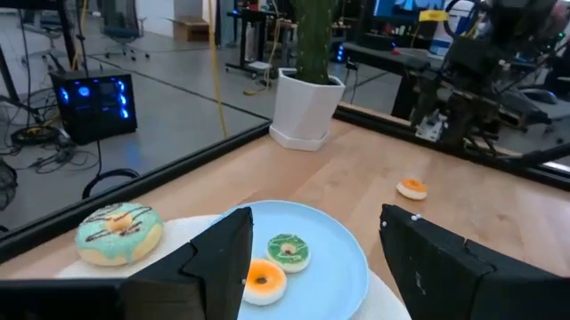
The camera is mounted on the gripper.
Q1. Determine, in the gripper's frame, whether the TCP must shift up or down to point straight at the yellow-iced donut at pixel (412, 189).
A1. down

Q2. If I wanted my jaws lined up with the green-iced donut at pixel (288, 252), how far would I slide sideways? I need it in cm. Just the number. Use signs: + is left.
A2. +1.0

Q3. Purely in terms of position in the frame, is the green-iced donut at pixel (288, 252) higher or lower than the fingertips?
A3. lower

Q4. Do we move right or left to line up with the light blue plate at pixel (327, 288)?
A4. right

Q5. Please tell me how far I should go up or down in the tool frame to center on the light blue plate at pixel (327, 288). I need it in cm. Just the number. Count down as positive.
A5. +17.6

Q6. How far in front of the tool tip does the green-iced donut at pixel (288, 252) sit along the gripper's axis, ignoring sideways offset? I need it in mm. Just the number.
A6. 172

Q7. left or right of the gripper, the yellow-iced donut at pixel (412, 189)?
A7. right

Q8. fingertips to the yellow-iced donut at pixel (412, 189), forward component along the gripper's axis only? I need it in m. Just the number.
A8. 0.343

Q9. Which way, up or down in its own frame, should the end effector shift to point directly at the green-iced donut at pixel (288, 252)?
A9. down

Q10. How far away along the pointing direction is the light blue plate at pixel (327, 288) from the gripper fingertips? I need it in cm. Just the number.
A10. 14.7

